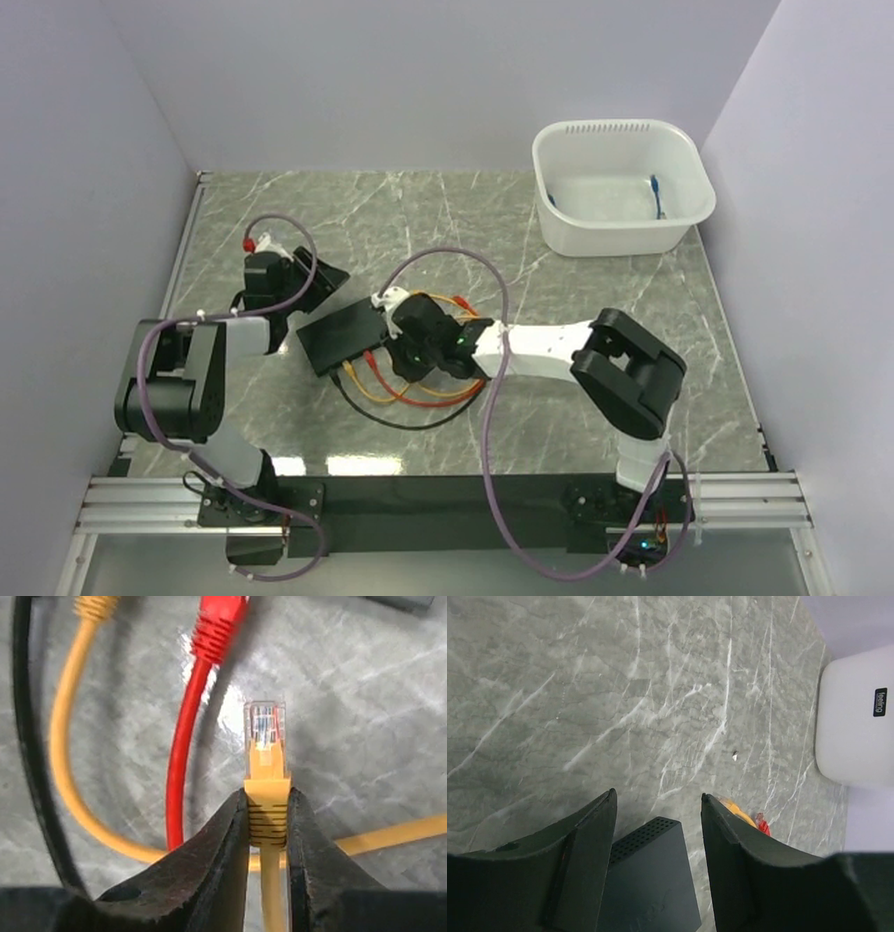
Q: What's the camera's distance to the red plug at (220, 596)? Measure in mm. Reply in plain English.
A: In this image, the depth of the red plug at (220, 596) is roughly 147 millimeters.
Q: the point at (305, 900) or the point at (90, 929) nearer to camera
Reply in plain English.
A: Weighing the point at (305, 900) against the point at (90, 929) for camera distance, the nearer is the point at (90, 929).
Q: How far does the camera sit from the point at (241, 777)? Measure in mm. Reply in plain English.
A: Judging by eye, the point at (241, 777) is 175 millimeters from the camera.
Q: How far off is the point at (241, 777) from the red plug at (220, 596)? Measure in mm. Reply in plain English.
A: The red plug at (220, 596) and the point at (241, 777) sit about 62 millimeters from each other.
Q: How far does the camera sit from the point at (182, 690)? Measure in mm. Reply in plain English.
A: From the lens, the point at (182, 690) is about 176 millimeters away.
